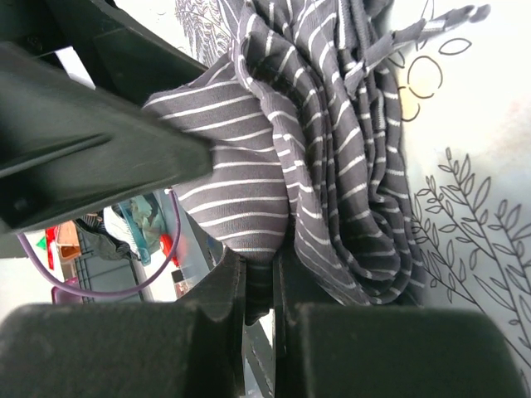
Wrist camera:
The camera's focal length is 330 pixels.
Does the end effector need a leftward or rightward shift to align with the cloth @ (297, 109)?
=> right
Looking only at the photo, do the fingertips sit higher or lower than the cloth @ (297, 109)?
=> lower
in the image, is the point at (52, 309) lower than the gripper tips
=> yes
